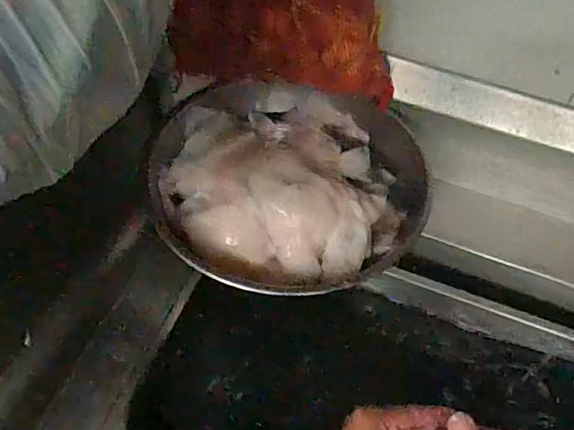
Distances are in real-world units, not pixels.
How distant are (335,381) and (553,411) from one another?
254mm

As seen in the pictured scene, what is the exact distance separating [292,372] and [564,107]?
0.45m

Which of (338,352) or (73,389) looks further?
(338,352)

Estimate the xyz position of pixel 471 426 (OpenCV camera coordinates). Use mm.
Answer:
(142, 163, 409)

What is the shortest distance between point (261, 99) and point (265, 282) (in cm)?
26.0

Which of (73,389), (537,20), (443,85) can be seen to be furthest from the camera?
(443,85)

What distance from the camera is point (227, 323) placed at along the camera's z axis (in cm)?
63.3

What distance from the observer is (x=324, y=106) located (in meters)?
0.71

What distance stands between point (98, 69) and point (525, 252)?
0.65 meters

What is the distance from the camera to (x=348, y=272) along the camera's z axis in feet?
1.91

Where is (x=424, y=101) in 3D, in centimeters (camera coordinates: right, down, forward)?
(17.4, -14.2, 68.1)

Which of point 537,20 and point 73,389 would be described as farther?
point 537,20

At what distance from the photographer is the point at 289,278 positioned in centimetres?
57.4

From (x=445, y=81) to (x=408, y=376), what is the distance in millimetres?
369

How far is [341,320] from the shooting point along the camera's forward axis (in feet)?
2.22

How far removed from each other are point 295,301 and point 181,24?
1.128ft

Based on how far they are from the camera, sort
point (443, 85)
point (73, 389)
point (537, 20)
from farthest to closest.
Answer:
point (443, 85) → point (537, 20) → point (73, 389)

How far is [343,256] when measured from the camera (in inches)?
22.78

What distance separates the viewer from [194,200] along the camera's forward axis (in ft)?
2.01

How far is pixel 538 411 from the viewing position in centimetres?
62.0

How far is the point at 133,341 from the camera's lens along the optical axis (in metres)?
0.57

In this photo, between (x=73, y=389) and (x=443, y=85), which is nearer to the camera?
(x=73, y=389)

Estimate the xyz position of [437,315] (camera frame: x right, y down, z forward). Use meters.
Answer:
(0.191, 0.129, 0.681)
